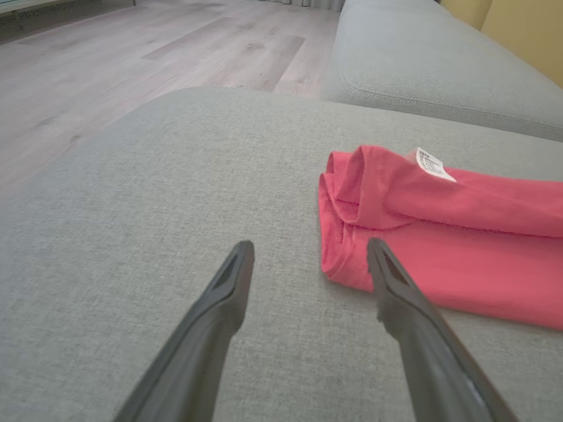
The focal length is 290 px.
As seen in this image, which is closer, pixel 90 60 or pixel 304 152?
pixel 304 152

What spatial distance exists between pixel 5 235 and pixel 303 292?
200mm

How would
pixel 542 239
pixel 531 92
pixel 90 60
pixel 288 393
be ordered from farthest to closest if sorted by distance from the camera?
pixel 90 60 → pixel 531 92 → pixel 542 239 → pixel 288 393

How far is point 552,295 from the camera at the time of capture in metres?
0.14

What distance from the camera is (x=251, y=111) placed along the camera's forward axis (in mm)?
332

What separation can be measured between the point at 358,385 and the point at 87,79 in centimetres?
159.2

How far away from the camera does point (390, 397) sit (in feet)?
0.40

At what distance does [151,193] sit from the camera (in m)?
0.22

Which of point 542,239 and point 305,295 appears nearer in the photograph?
point 305,295

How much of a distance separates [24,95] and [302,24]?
2.10m

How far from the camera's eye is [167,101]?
36.2 centimetres

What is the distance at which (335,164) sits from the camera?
0.21 meters

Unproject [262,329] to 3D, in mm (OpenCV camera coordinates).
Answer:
(-10, 60, 144)

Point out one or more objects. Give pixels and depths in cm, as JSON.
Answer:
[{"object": "wooden floor", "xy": [51, 87], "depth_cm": 122.0}]

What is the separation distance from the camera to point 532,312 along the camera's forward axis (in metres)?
0.14

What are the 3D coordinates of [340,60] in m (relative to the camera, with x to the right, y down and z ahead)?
(0.133, -0.340, 0.648)

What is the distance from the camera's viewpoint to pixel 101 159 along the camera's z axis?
26.0 cm

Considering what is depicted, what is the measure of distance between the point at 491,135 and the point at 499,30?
1124 mm
